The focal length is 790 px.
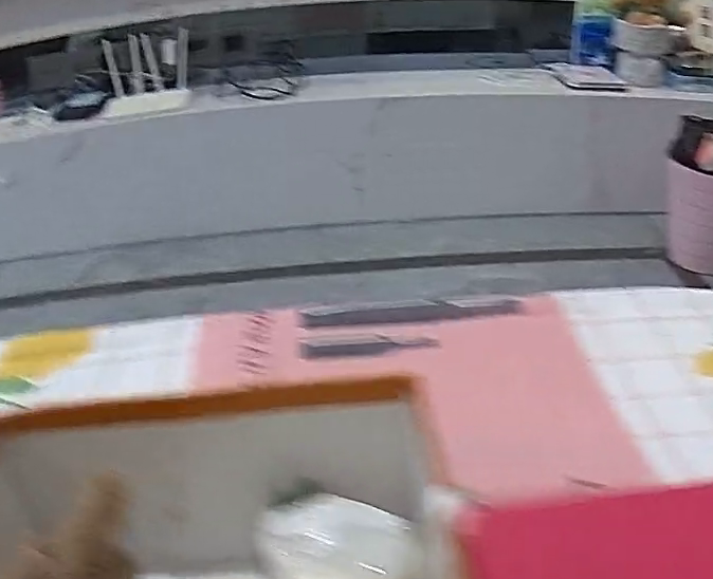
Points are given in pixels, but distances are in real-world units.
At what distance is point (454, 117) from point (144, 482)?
1.457 meters

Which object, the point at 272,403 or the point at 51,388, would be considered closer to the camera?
the point at 272,403

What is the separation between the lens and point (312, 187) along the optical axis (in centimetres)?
176.8

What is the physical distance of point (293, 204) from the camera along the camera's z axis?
1787 millimetres

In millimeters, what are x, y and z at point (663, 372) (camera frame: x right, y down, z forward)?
(223, 56, 543)

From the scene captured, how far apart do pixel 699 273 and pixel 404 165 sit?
26.93 inches

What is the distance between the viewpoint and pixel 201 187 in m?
1.753

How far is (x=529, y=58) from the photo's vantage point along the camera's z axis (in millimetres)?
1925

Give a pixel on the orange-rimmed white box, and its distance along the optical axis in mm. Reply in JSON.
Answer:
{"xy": [197, 409], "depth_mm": 358}

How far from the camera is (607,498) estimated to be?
27.5cm

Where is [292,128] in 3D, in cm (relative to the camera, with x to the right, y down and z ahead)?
(-14.2, -35.5, 170.6)

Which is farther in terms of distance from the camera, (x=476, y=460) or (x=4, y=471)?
(x=476, y=460)

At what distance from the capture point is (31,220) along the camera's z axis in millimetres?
1750

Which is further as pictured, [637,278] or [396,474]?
[637,278]

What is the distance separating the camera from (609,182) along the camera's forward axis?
179.4 centimetres

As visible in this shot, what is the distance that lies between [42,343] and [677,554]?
52.9 cm

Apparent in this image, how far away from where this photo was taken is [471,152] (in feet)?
5.741

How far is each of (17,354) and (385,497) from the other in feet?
1.227
